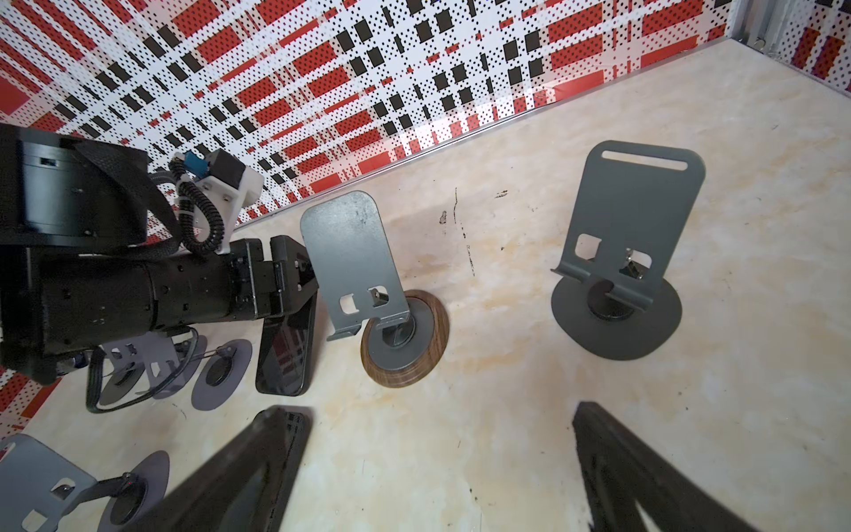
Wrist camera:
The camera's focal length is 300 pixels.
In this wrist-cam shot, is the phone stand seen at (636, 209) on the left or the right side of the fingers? right
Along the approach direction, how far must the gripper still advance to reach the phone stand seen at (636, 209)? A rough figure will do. about 4 in
